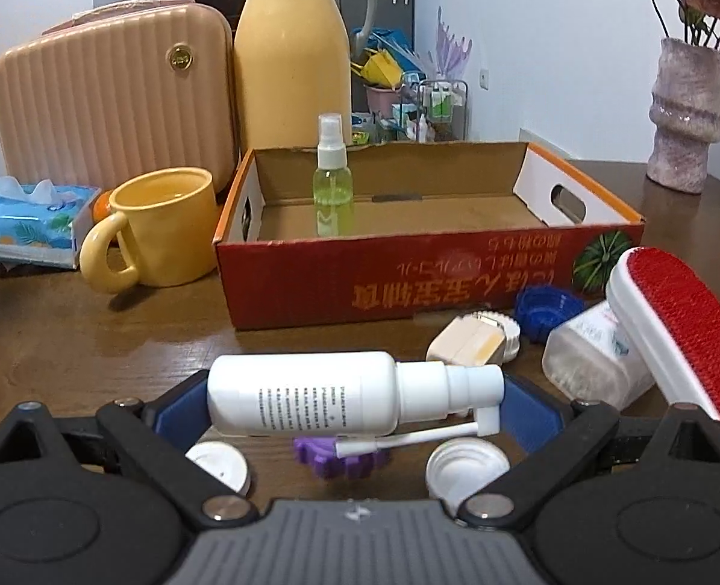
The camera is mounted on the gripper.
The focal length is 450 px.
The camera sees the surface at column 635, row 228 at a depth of 30.3cm.
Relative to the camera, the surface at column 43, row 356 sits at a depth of 28.1cm.
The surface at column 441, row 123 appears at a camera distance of 198.8cm.
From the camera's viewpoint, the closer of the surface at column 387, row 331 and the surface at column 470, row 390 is the surface at column 470, row 390.
